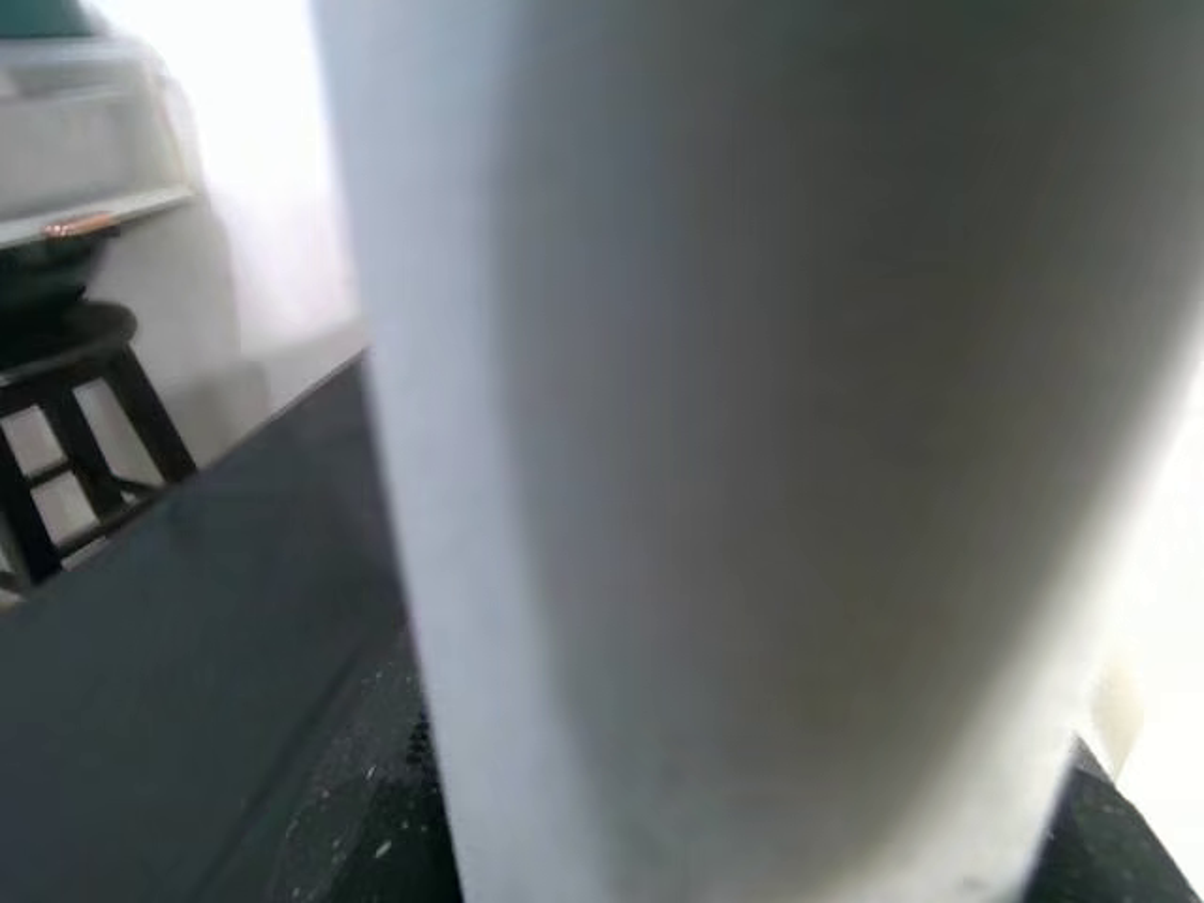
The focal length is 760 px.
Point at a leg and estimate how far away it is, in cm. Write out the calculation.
Pixel: (78, 441)
Opposite edges: (55, 395), (114, 513)
Apparent size = √((114 - 55)² + (513 - 395)²) = 132 px
Real size ≈ 15.5 cm
Depth = focal length · real size / apparent size = 760 · 15.5 / 132 = 89.2 cm
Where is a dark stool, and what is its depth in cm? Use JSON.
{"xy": [51, 356], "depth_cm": 82.8}
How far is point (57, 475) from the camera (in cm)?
84.5
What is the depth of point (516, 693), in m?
0.062
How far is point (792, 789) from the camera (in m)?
0.061
